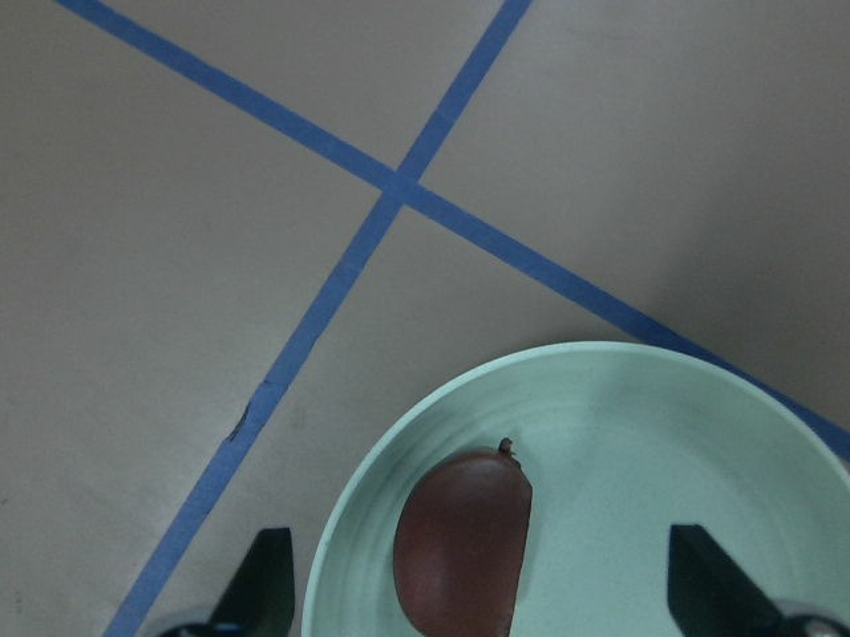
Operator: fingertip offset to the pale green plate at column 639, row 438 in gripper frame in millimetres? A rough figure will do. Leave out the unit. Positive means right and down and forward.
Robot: [66, -6, 70]
